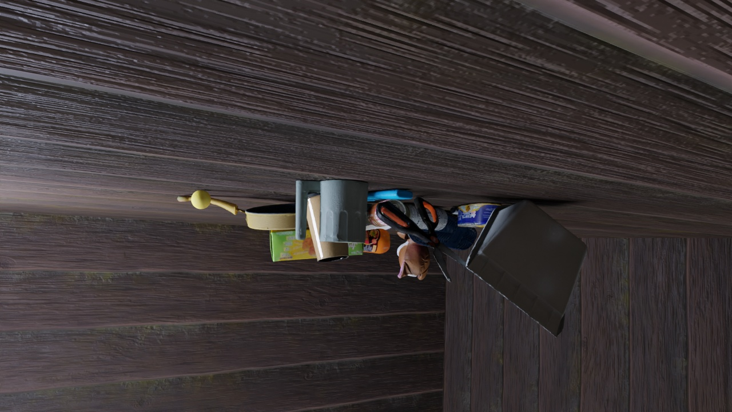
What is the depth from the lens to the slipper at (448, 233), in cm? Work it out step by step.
Opposite edges: (410, 235), (473, 243)
Physical size across the view ≈ 17.9 cm
Size in the image = sqrt((473 - 410)^2 + (243 - 235)^2) = 64 px
Focal length ≈ 520 px
Distance from the camera = focal length * physical size / size in the image = 520 * 17.9 / 64 = 145.4 cm
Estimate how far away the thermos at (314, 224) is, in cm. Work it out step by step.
Opposite edges: (317, 194), (334, 260)
Physical size across the view ≈ 13.1 cm
Size in the image = sqrt((334 - 317)^2 + (260 - 194)^2) = 68 px
Distance from the camera = focal length * physical size / size in the image = 520 * 13.1 / 68 = 100.2 cm
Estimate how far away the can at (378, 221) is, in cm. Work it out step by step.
Opposite edges: (368, 210), (405, 210)
Physical size across the view ≈ 8.4 cm
Size in the image = 405 - 368 = 37 px
Distance from the camera = focal length * physical size / size in the image = 520 * 8.4 / 37 = 118.1 cm
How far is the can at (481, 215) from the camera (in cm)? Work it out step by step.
Opposite edges: (457, 207), (498, 207)
Physical size across the view ≈ 9.7 cm
Size in the image = 498 - 457 = 41 px
Distance from the camera = focal length * physical size / size in the image = 520 * 9.7 / 41 = 123.0 cm
